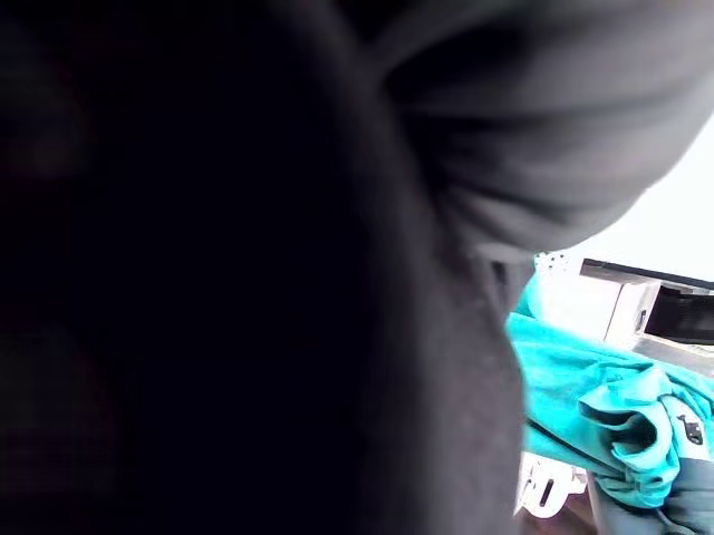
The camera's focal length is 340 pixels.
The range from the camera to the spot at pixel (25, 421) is 4.9cm.
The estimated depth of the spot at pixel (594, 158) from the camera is 5.4cm.
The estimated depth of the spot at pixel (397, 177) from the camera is 6.0cm.
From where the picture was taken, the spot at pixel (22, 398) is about 5.0cm away.
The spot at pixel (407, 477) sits 5.2cm from the camera.
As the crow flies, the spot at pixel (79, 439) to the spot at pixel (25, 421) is 0.8cm.
